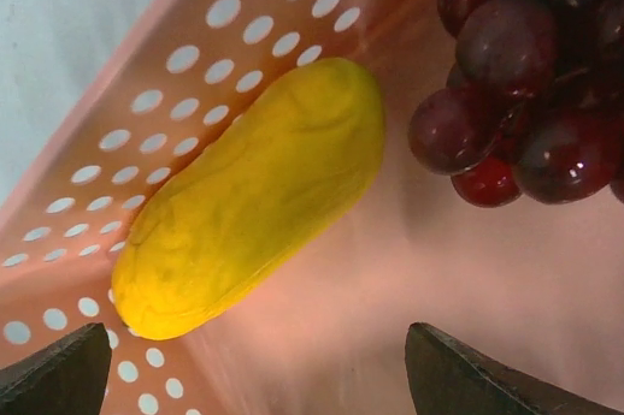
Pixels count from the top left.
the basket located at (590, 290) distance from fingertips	9.9 centimeters.
